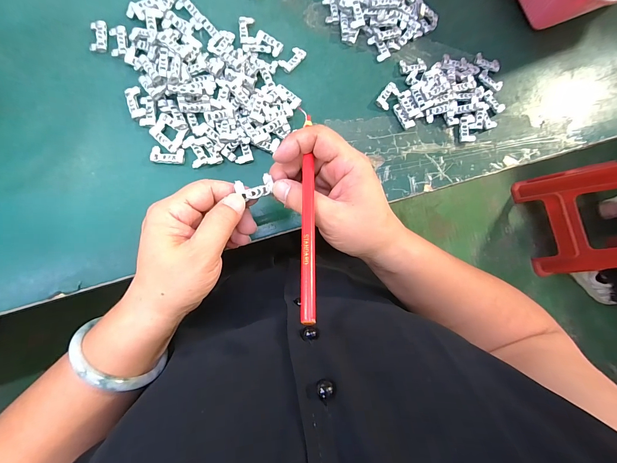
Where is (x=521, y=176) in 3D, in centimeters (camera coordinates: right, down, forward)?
(86.1, -22.4, 116.7)

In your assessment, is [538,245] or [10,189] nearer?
[10,189]

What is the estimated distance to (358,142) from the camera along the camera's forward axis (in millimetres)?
318

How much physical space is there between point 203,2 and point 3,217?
290 millimetres

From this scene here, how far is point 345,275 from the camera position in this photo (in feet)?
1.051

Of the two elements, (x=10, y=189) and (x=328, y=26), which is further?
(x=328, y=26)

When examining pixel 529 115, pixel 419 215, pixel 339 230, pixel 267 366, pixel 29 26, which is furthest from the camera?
pixel 419 215

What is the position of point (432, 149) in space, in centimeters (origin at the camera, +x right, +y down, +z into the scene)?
(14.1, -9.4, 32.9)

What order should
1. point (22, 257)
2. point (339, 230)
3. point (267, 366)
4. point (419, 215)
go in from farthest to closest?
point (419, 215) > point (22, 257) > point (339, 230) > point (267, 366)

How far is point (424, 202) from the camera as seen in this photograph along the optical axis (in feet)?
3.592

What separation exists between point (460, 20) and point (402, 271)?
0.331 m

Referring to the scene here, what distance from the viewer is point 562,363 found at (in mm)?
224

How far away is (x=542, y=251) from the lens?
1139 mm

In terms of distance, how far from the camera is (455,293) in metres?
0.256

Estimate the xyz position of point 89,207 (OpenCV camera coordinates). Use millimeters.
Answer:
(-206, -23, 271)

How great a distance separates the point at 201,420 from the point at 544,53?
1.740 ft

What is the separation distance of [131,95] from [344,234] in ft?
0.830

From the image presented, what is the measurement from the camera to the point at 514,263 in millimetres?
1148

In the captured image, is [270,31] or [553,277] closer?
[270,31]

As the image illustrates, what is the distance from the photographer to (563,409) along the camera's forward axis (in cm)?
16.6

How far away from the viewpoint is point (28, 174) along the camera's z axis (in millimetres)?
268

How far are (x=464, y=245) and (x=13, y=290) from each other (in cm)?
122.1

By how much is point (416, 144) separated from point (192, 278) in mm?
273
